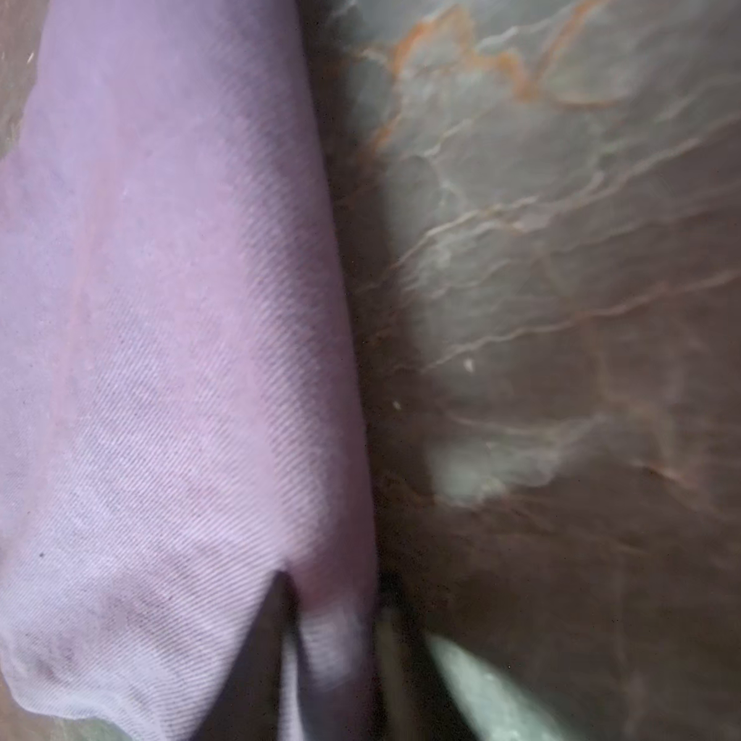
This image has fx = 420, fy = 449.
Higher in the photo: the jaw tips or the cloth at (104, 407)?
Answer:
the cloth at (104, 407)
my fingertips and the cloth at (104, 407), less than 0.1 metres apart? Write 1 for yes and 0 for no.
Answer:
1
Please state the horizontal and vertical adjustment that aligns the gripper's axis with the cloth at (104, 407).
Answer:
0.064 metres to the left, 0.025 metres up
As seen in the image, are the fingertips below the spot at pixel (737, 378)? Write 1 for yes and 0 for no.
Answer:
1
